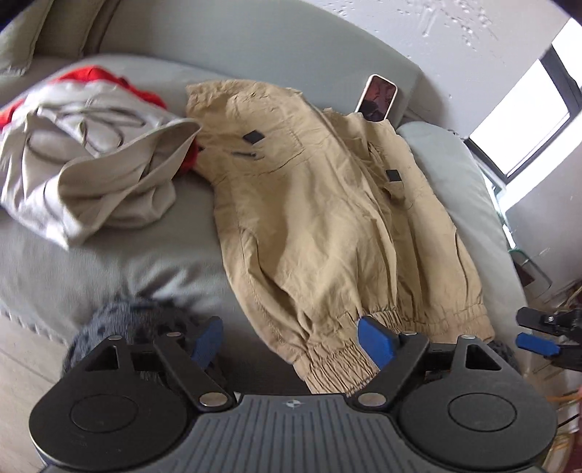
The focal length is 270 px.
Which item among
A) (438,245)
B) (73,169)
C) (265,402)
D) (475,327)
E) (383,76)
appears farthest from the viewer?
(383,76)

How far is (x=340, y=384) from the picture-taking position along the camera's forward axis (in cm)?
17.4

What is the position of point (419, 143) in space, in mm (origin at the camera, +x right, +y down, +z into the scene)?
(294, -262, 549)

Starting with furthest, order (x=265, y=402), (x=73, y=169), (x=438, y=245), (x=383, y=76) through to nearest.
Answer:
(x=383, y=76) → (x=438, y=245) → (x=73, y=169) → (x=265, y=402)

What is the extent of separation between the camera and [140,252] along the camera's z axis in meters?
0.184

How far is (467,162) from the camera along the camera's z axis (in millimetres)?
535

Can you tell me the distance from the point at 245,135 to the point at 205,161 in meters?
0.108

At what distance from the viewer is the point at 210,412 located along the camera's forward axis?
0.055m

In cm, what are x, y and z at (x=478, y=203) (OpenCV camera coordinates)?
(37.3, -10.4, 45.1)

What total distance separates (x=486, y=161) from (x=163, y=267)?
1.240m

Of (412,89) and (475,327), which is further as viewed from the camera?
(412,89)

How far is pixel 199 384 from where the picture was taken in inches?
2.54

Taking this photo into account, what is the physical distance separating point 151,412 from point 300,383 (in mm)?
160

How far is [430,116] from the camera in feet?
2.361

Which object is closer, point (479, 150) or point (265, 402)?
point (265, 402)

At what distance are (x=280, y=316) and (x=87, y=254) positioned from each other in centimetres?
15.9

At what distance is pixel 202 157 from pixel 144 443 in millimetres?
258

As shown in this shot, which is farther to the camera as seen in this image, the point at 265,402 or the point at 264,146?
the point at 264,146

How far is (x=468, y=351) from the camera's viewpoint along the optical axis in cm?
7.8

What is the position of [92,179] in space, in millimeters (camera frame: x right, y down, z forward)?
(-155, -57, 156)

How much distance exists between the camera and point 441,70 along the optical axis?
0.584 m

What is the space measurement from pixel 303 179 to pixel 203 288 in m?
0.165

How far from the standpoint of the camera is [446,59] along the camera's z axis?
549mm
